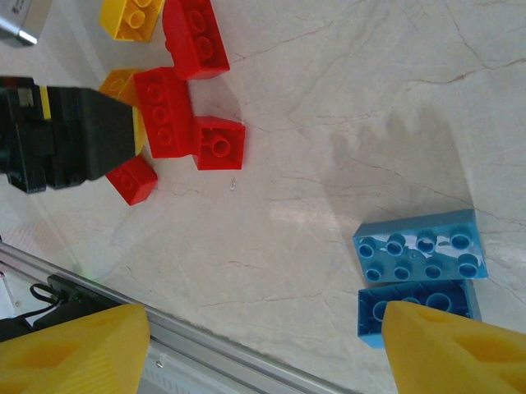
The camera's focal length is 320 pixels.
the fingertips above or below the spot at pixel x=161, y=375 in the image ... above
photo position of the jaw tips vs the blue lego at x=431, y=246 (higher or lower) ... lower
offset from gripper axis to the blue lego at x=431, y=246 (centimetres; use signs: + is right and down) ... [8.9, 2.5]
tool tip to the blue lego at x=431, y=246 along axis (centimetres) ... 7.3
